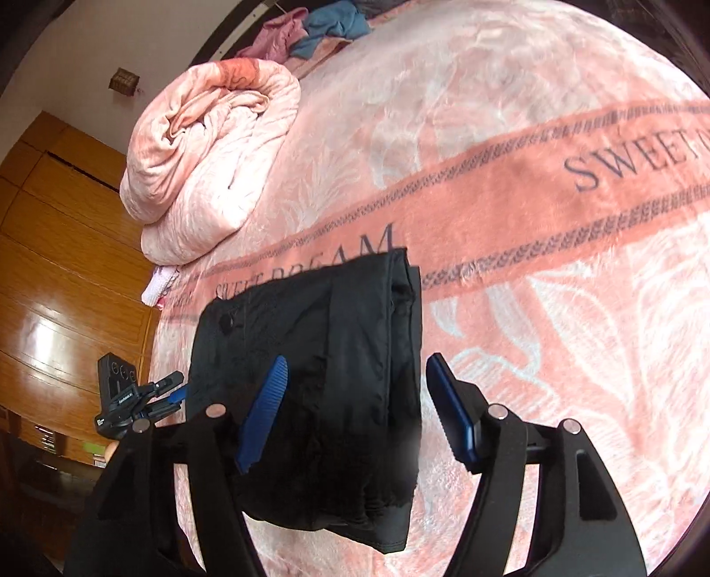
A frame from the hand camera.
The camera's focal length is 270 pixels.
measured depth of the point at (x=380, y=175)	30.3 cm
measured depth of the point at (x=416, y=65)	35.9 cm
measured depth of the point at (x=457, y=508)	13.1 cm
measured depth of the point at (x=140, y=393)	22.6 cm
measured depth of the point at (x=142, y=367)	155.3 cm
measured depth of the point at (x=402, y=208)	26.3 cm
